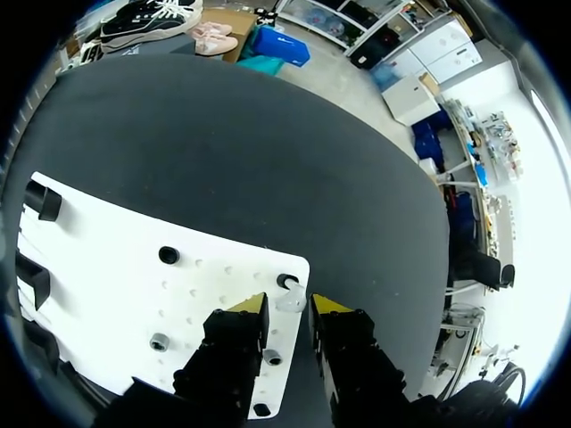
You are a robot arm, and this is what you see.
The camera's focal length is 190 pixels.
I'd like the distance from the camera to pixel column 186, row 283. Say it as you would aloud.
ten centimetres
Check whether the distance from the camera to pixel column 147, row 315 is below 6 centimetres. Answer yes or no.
no
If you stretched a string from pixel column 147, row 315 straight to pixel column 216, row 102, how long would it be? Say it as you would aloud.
eighteen centimetres
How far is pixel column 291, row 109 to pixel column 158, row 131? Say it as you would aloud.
thirteen centimetres
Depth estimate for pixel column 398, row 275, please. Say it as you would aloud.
twenty centimetres
